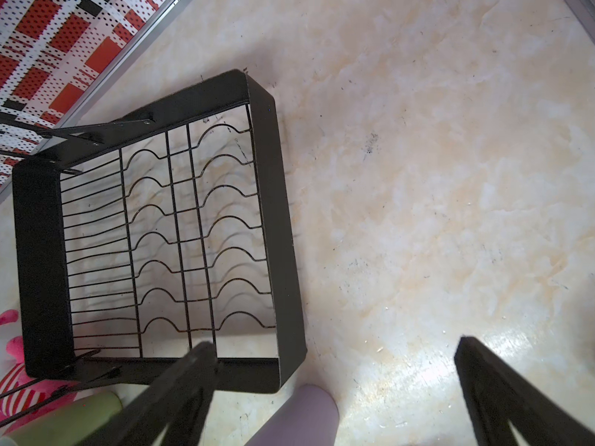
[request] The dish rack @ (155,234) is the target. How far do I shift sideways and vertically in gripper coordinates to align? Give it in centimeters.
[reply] left by 25 / down by 9
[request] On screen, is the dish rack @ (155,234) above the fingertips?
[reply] yes
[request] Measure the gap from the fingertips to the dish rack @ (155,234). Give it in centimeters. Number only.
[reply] 36
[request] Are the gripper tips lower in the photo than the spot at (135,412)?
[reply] no
